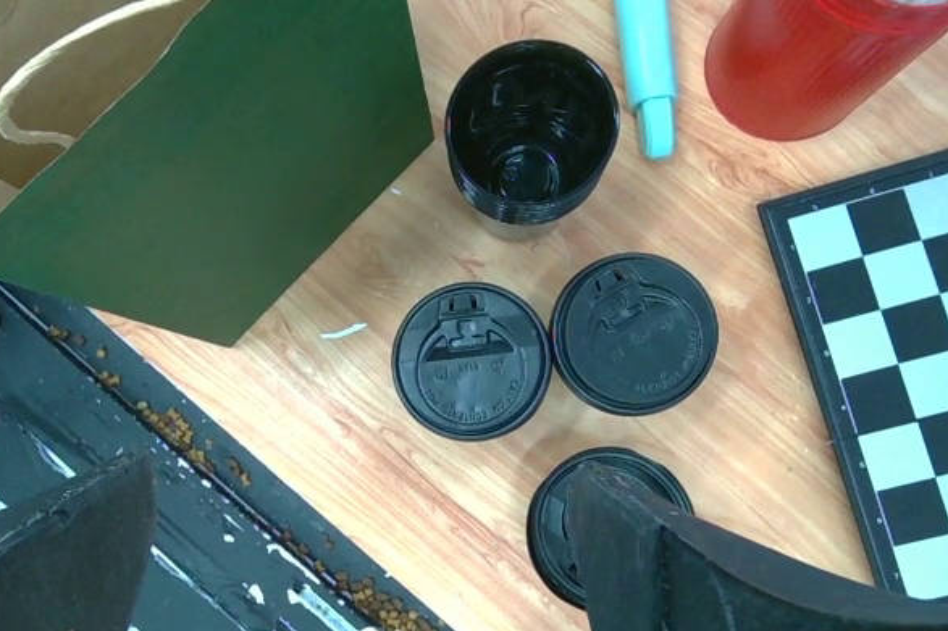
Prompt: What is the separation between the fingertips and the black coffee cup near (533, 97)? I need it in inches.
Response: ~13.1 inches.

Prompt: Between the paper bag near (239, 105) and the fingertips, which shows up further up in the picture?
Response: The paper bag near (239, 105).

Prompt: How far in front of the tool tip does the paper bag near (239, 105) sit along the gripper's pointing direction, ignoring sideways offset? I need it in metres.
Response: ~0.191 metres.

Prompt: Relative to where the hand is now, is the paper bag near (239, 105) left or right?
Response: Left.

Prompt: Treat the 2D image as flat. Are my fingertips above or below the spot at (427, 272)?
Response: Below.

